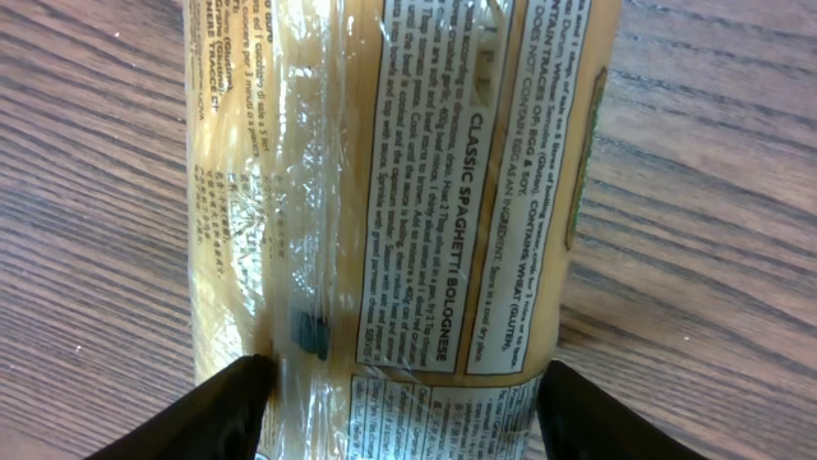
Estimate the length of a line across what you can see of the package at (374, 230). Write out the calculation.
True size ≈ 8.0 cm
Opposite edges: (190, 230), (572, 230)
Size in the image = 572 - 190 = 382 px
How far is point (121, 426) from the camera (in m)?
0.138
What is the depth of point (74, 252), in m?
0.124
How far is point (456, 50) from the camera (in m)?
0.063
